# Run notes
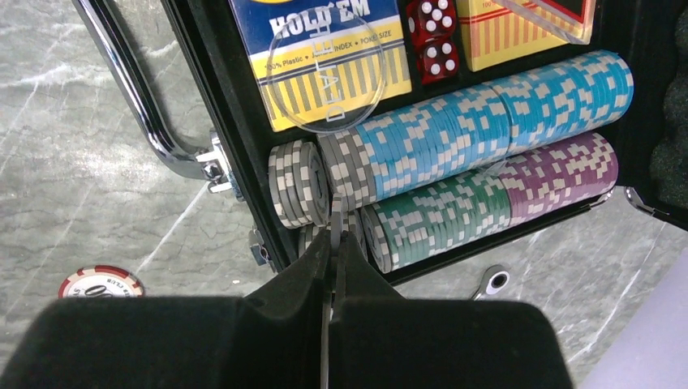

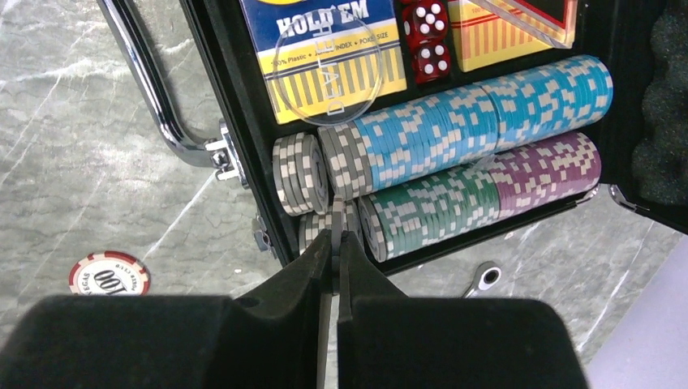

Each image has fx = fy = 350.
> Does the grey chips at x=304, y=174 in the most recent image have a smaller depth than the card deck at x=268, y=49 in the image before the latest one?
No.
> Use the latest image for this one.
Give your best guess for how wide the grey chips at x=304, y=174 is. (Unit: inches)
About 1.0 in.
